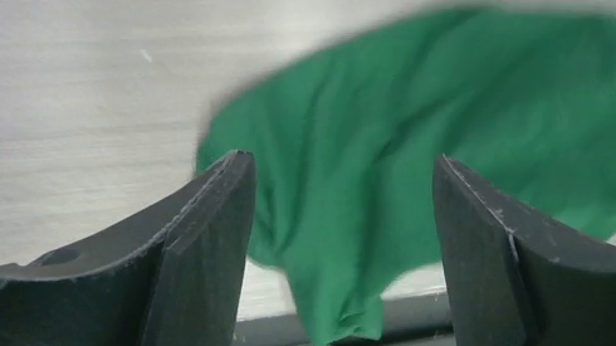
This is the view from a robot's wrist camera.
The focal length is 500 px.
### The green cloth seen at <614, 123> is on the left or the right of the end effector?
right

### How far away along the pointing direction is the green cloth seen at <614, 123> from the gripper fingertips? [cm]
18.7

